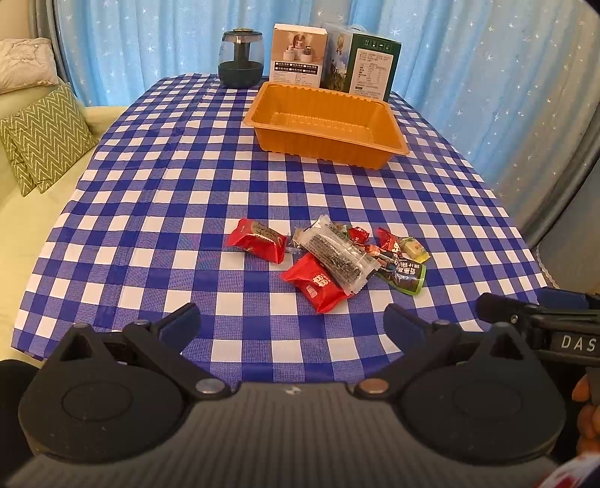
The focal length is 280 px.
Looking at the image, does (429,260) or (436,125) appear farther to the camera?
(436,125)

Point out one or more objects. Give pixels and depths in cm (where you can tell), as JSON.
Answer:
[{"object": "dark glass jar", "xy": [241, 60]}, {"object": "white box", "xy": [298, 56], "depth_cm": 59.3}, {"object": "red pouch", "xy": [319, 287], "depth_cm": 27.6}, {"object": "small yellow candy", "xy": [414, 249], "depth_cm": 34.4}, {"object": "dark green-edged packet", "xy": [403, 274], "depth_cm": 30.9}, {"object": "red packet", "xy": [257, 240], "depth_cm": 30.6}]

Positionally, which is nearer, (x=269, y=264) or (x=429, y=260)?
(x=269, y=264)

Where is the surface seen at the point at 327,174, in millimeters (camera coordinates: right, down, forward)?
(58, -103, 447)

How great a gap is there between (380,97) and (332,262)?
0.52m

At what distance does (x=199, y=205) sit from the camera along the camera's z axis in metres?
0.37

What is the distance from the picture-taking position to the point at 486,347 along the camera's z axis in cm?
6.6

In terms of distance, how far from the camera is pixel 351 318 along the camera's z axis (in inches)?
11.19

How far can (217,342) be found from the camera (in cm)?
25.0

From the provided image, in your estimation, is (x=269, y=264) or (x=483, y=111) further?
(x=483, y=111)

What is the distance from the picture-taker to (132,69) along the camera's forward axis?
0.93 metres

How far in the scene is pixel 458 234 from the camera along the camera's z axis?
39.0cm

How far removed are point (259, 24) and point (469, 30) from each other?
73.7 centimetres

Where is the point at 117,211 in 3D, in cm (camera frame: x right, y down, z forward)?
(-25.0, -3.8, 34.4)

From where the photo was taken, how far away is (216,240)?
0.33 meters

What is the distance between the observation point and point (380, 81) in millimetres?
577

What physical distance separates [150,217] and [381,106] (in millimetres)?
495

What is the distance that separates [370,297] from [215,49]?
1.02 meters
